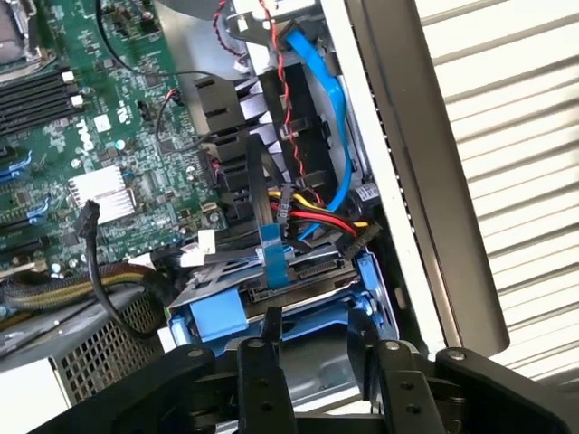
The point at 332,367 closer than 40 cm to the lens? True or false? True.
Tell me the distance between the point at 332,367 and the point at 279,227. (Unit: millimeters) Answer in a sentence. The direct distance between the point at 332,367 and the point at 279,227 works out to 114 mm.
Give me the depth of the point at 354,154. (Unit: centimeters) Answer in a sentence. Along the camera's viewing axis, the point at 354,154 is 21.2 cm out.
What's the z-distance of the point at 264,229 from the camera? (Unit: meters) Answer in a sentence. The distance from the camera to the point at 264,229 is 0.147 m.
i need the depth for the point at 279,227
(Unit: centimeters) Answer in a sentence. The point at 279,227 is at a depth of 14.7 cm.
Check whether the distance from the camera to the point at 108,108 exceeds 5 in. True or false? True.
